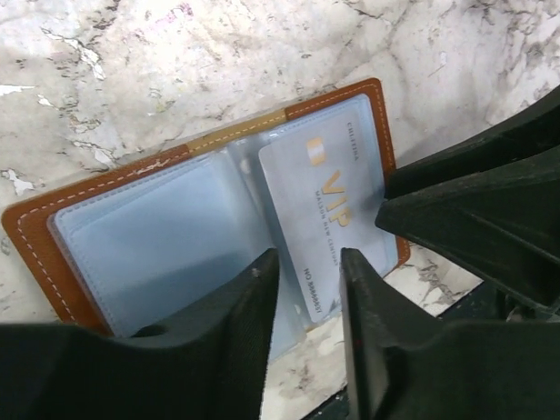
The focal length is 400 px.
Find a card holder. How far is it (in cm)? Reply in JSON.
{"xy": [135, 238], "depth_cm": 12.8}
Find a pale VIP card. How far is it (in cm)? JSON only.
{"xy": [325, 192], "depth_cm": 17.5}
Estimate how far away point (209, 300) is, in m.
0.09
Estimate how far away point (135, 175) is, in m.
0.13
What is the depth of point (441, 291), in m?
0.27
